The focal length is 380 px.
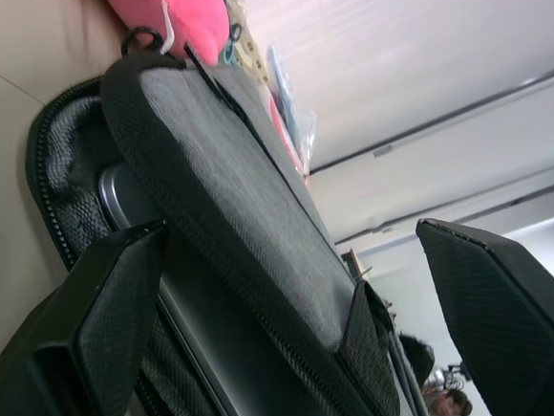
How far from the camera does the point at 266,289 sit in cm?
9.5

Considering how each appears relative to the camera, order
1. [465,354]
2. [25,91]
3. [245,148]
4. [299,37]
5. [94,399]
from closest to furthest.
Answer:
[94,399], [465,354], [25,91], [245,148], [299,37]

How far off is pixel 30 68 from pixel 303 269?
0.11 metres

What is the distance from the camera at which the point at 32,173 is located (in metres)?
0.09

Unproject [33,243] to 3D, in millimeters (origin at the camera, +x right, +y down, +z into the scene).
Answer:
(-60, 9, 89)

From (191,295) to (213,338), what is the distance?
0.01 meters

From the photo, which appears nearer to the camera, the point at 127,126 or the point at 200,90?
the point at 127,126

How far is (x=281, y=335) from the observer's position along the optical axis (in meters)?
0.10

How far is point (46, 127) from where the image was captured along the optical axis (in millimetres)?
95

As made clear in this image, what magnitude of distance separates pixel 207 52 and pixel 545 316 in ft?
0.63

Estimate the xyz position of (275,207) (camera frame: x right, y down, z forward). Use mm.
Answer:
(-1, 0, 135)

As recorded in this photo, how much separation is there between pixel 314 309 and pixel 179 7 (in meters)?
0.17

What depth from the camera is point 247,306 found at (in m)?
0.09

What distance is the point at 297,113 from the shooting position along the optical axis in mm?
770

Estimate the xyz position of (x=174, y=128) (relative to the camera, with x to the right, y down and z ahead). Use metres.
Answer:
(-0.027, -0.021, 0.097)

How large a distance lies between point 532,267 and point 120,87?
0.10 metres

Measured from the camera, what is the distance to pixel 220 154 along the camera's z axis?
4.51 inches

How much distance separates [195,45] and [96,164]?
119 mm

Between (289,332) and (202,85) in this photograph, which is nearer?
(289,332)

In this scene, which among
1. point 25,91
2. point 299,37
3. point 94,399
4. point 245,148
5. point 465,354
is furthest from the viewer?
point 299,37

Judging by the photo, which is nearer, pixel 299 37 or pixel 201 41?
pixel 201 41

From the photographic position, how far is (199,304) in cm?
10.7

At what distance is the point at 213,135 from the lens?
0.12 meters
